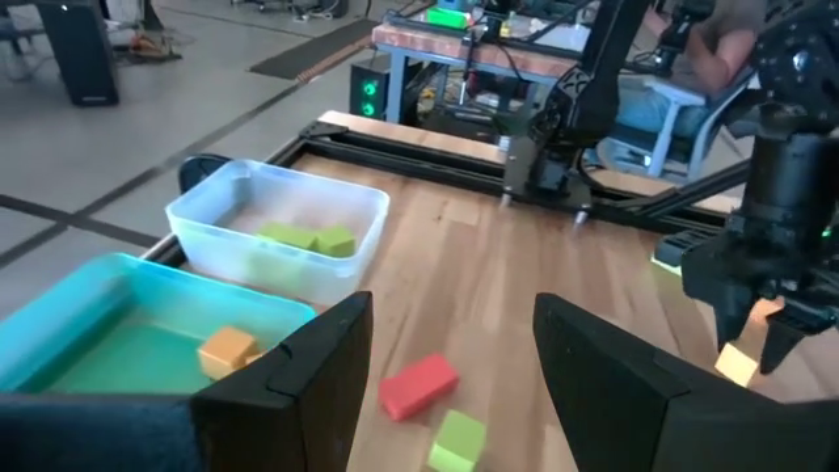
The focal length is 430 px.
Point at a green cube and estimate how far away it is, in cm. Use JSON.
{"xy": [336, 240], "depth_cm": 44.4}
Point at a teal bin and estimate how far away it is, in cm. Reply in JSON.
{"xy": [109, 336], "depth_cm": 34.3}
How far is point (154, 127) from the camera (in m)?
2.654
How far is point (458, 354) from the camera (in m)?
0.381
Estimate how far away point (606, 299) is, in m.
0.468
